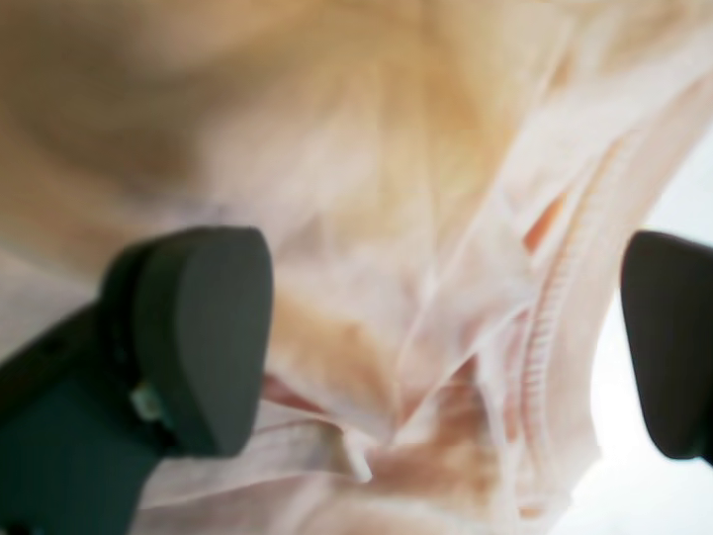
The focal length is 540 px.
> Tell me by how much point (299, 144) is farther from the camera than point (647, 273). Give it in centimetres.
5.3
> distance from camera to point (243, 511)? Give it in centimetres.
18.7
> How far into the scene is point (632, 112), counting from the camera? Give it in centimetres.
15.1
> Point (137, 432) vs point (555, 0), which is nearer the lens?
point (137, 432)
